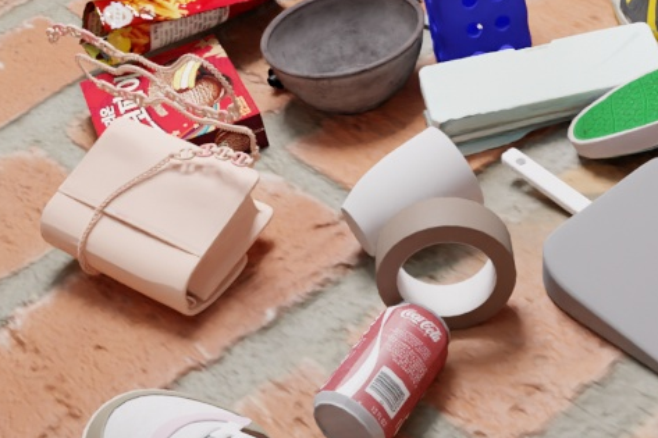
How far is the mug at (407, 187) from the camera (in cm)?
96.3
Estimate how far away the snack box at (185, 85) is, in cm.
113.7
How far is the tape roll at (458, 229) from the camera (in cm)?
86.0
